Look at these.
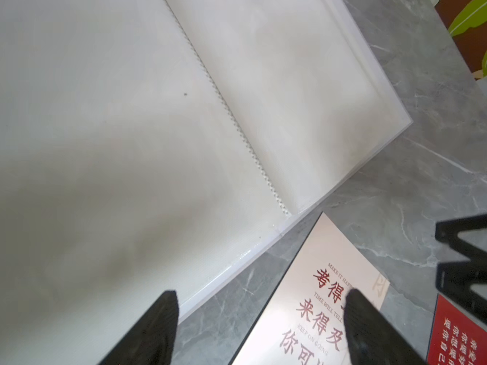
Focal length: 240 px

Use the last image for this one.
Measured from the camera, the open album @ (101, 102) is seven inches away.
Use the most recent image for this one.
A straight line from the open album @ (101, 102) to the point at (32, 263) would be four inches long.
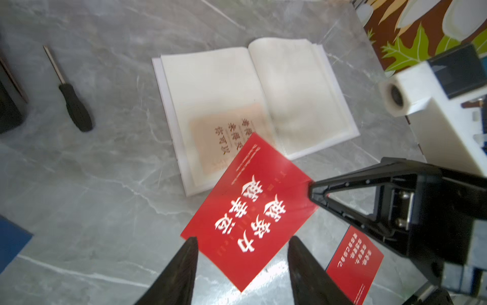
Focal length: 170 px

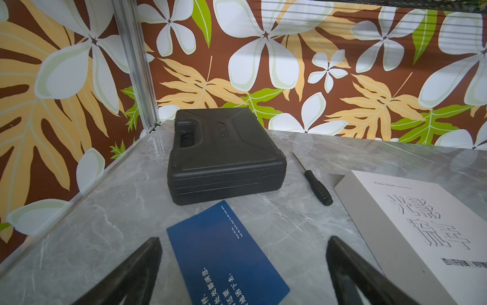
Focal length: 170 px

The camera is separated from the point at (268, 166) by eleven inches.
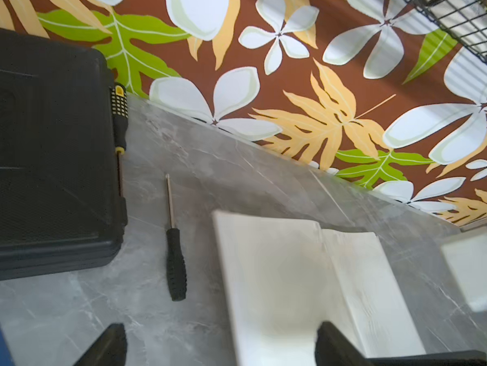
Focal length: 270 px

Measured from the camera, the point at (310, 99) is seventeen inches away.
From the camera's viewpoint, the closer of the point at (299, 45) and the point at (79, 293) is the point at (79, 293).
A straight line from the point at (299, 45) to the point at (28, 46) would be twelve inches long.
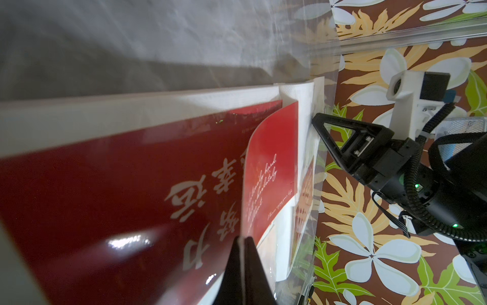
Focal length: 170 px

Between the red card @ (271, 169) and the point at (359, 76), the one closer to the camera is the red card @ (271, 169).
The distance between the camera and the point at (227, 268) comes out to three inches.
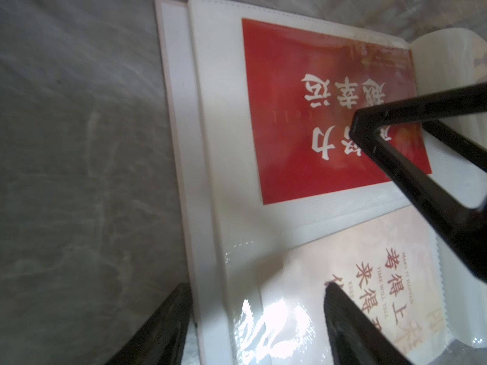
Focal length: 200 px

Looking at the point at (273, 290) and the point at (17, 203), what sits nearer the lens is the point at (17, 203).
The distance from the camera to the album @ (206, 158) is four inches.
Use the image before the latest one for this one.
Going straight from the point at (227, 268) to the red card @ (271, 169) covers three inches.
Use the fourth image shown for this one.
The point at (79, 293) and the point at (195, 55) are twelve inches apart.
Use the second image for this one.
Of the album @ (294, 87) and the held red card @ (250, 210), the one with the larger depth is the album.
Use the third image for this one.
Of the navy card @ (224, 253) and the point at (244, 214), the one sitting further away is the point at (244, 214).
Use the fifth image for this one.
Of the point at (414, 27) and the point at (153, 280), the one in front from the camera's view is the point at (153, 280).
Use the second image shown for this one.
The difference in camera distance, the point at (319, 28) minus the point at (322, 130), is three inches.
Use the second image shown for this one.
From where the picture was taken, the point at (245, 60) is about fifteen inches away.
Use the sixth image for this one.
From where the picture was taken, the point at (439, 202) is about three inches away.
